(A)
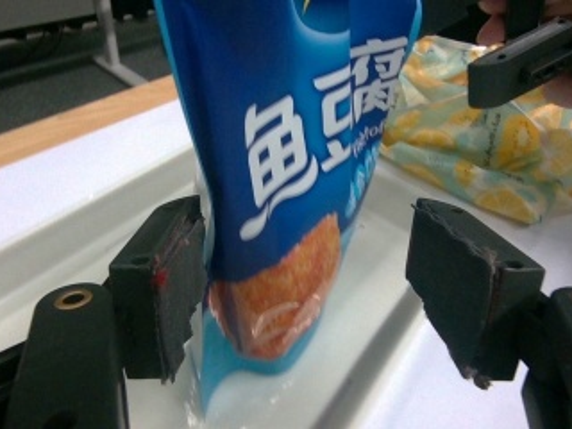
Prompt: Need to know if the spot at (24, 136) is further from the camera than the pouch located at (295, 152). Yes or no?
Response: Yes.

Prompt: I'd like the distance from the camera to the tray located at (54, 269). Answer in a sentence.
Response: The distance from the camera to the tray located at (54, 269) is 23.8 cm.

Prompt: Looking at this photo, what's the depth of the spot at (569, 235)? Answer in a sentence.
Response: As far as I can tell, the spot at (569, 235) is 34.5 cm from the camera.

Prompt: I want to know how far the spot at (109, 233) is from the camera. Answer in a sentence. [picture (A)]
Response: The photo places the spot at (109, 233) at a depth of 26.5 cm.

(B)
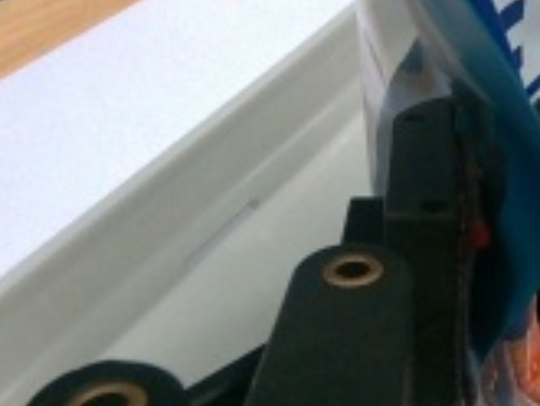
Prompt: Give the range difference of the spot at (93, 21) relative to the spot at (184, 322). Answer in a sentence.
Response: From the camera, the spot at (93, 21) is more distant than the spot at (184, 322) by 14.4 cm.

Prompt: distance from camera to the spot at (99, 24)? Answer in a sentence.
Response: The spot at (99, 24) lies at roughly 35.2 cm from the camera.

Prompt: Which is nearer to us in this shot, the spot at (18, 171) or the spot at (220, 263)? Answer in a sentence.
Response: Measured from the camera, the closer of the spot at (18, 171) and the spot at (220, 263) is the spot at (220, 263).

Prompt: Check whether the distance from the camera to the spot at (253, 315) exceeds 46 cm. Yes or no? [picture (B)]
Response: No.

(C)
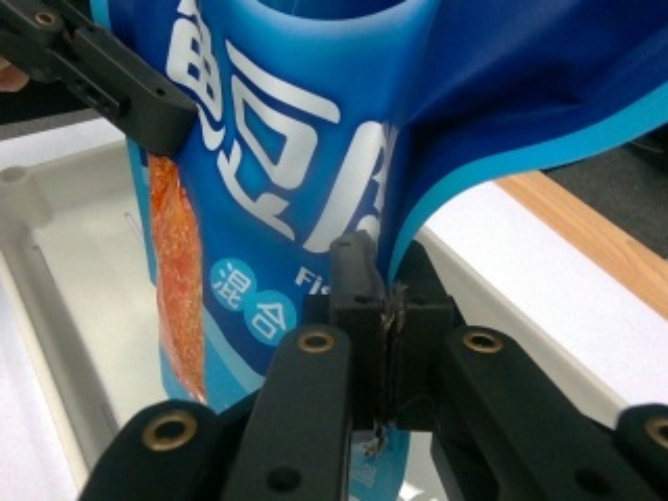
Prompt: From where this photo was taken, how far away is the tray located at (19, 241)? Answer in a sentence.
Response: Measured from the camera, the tray located at (19, 241) is 25.4 cm away.

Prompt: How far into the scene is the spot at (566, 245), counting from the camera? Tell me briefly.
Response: The spot at (566, 245) sits 32.8 cm from the camera.

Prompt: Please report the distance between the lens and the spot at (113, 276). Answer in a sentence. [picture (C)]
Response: The photo places the spot at (113, 276) at a depth of 26.1 cm.

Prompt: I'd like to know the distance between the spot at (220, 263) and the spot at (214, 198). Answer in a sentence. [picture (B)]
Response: Measured in 3D, the distance from the spot at (220, 263) to the spot at (214, 198) is 2.4 cm.

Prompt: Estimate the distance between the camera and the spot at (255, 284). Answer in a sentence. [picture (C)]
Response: From the lens, the spot at (255, 284) is about 12.5 cm away.

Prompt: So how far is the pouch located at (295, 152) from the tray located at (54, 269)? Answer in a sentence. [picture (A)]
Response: The direct distance between the pouch located at (295, 152) and the tray located at (54, 269) works out to 20.2 cm.

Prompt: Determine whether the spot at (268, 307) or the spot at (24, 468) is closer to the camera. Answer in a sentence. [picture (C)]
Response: Of the spot at (268, 307) and the spot at (24, 468), the lower depth value goes to the spot at (268, 307).

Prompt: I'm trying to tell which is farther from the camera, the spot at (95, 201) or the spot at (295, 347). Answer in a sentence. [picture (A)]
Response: For the spot at (95, 201) versus the spot at (295, 347), the deeper object is the spot at (95, 201).

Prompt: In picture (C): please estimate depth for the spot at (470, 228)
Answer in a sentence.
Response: The photo places the spot at (470, 228) at a depth of 32.6 cm.

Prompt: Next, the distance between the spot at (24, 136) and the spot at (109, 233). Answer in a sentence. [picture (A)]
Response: Measured point to point, the spot at (24, 136) and the spot at (109, 233) are 19.5 cm apart.

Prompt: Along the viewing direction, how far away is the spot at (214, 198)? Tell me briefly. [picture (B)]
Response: The depth of the spot at (214, 198) is 26.5 cm.

